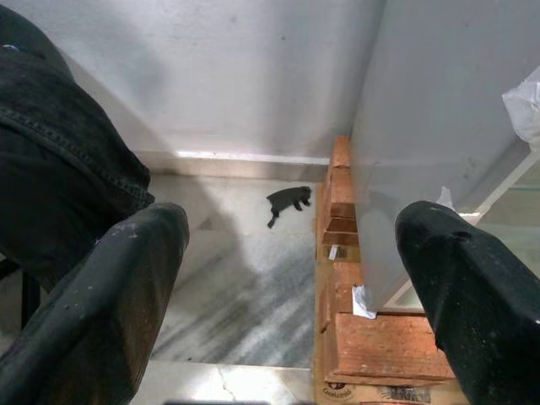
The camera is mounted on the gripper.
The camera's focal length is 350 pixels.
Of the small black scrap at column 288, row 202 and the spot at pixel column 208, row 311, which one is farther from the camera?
the small black scrap at column 288, row 202
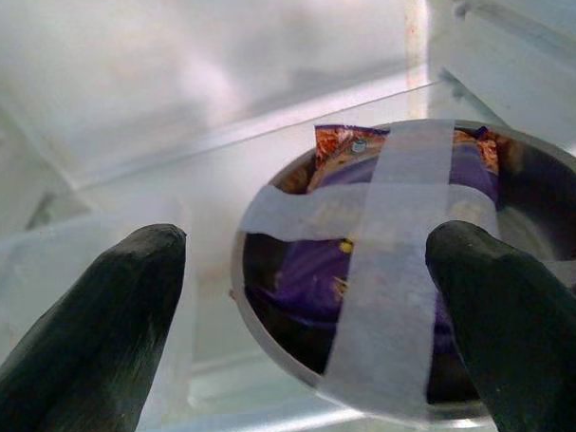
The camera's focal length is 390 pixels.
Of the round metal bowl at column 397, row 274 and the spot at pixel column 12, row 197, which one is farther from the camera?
the spot at pixel column 12, row 197
